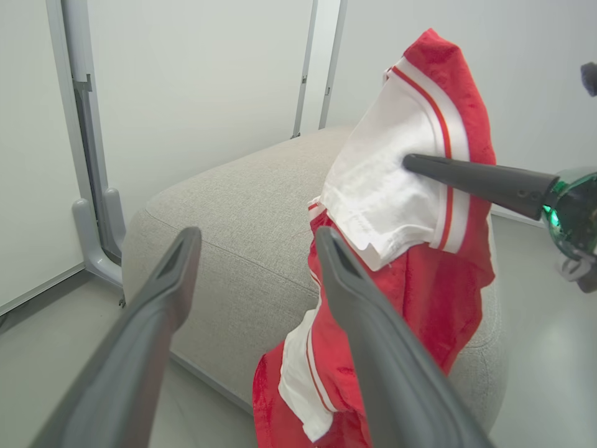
Locate the hanging garment and estimate the distance from the camera (inches).
417,273, 8.4 in
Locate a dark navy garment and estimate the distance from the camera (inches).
not found
How far does pixel 357,33 lie from the point of view of this shot in inches? Number only.
51.5
